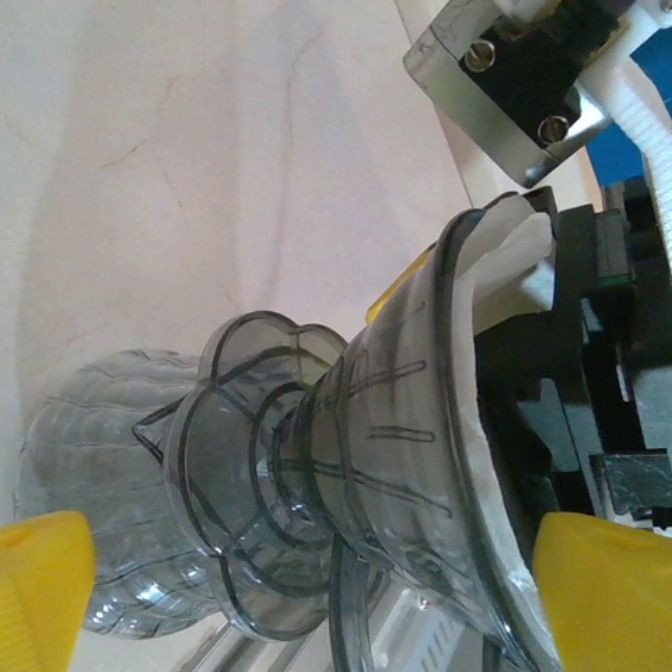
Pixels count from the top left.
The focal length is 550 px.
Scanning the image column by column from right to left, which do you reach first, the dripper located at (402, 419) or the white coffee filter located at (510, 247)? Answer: The white coffee filter
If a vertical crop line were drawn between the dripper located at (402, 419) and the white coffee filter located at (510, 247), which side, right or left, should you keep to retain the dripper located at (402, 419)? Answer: Left
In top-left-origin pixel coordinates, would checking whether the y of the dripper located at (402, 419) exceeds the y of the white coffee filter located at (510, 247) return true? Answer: Yes
